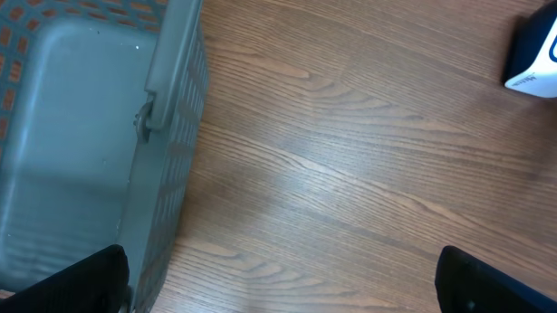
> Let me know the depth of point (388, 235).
17.3 inches
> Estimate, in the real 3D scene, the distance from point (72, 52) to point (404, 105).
19.0 inches
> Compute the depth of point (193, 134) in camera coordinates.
14.2 inches
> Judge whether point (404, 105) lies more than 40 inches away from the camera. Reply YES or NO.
NO
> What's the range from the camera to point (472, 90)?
18.0 inches
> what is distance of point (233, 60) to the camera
17.0 inches
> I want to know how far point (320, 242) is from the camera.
17.0 inches
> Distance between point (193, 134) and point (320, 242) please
9.3 inches
